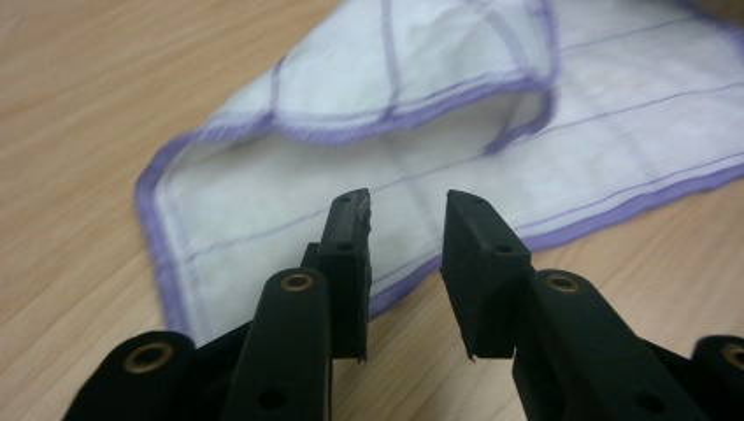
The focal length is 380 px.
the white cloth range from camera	173 mm
